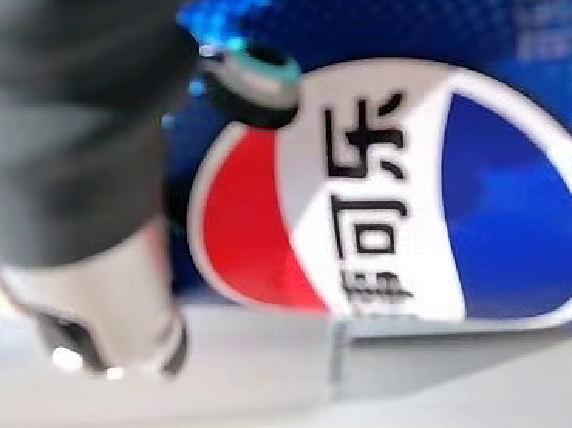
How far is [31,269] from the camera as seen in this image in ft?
0.239

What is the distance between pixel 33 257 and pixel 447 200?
0.065 metres

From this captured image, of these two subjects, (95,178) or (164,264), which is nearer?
(95,178)

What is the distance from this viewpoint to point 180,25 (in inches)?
2.39

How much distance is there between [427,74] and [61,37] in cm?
5.3

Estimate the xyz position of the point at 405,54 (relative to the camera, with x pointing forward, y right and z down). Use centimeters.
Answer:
(7.6, 1.8, -2.4)

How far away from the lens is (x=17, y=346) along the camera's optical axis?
0.514ft

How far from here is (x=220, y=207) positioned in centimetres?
8.7

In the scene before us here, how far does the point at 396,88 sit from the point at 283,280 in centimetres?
3.9

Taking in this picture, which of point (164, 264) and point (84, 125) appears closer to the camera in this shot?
point (84, 125)

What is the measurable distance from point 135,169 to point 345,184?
3.5 cm

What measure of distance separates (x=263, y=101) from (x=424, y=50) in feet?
0.085

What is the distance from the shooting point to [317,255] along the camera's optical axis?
88mm

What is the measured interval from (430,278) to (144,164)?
52 mm

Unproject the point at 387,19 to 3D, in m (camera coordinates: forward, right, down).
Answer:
(0.079, 0.016, -0.031)

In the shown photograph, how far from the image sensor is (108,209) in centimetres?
6.9

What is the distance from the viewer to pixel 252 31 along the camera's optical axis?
0.083 meters

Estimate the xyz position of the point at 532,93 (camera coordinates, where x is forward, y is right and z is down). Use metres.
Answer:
(0.075, 0.036, -0.018)

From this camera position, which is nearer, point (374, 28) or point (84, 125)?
point (84, 125)

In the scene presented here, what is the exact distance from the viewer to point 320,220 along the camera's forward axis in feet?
0.281

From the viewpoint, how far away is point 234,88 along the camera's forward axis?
7.7cm
